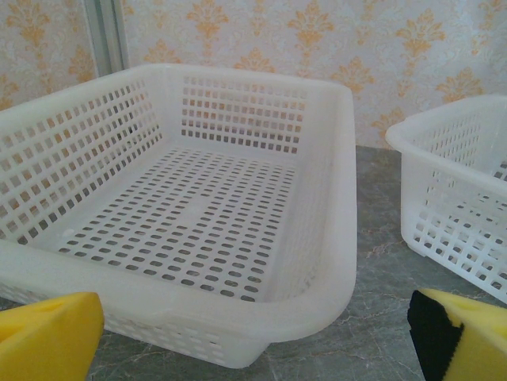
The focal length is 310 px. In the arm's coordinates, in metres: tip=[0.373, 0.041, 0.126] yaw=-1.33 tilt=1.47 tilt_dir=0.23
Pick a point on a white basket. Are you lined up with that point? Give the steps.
White basket: pixel (182, 192)
Spot straight below the gripper: (250, 333)
Error right in the image ≈ -0.071 m
Error up in the image ≈ 0.226 m
Image right, in the arm's axes = (cos(yaw), sin(yaw)) = (cos(-1.33), sin(-1.33)) = (0.238, -0.971)
Image up, in the arm's axes = (-sin(yaw), cos(yaw)) = (0.971, 0.238)
Move = error right × image right + error up × image up = -0.071 × (0.238, -0.971) + 0.226 × (0.971, 0.238) = (0.203, 0.123) m
Target = tip + move = (0.373, 0.041) + (0.203, 0.123) = (0.576, 0.164) m
Length of the move = √(0.203² + 0.123²) = 0.237 m
Lined up (within 0.02 m)? 0.237 ≥ 0.02, so no
